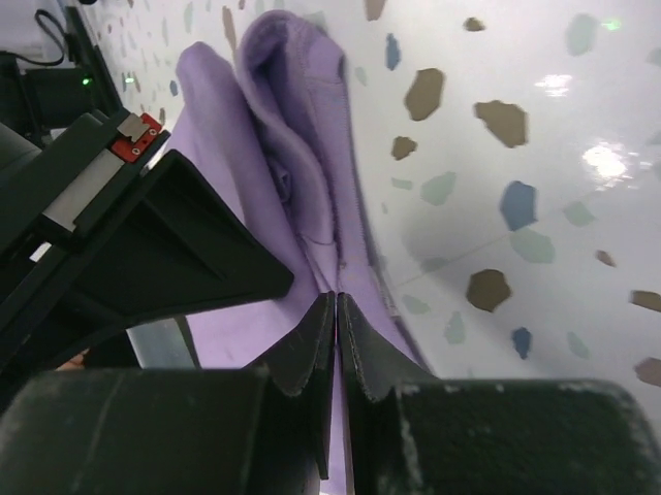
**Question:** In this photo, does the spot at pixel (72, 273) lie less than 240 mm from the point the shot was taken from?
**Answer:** yes

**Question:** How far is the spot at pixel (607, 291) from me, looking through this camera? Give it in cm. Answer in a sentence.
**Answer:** The camera is separated from the spot at pixel (607, 291) by 11.0 cm.

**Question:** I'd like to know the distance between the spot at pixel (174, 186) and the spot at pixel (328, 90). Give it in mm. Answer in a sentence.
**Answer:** In the real scene, the spot at pixel (174, 186) and the spot at pixel (328, 90) are separated by 74 mm, point to point.

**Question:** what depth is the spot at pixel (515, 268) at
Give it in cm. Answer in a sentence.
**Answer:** Looking through the camera, the spot at pixel (515, 268) is about 13.0 cm away.

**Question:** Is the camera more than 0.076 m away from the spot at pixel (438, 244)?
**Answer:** yes

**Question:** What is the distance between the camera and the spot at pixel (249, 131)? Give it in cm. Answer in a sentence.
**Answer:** The spot at pixel (249, 131) has a depth from the camera of 18.6 cm.

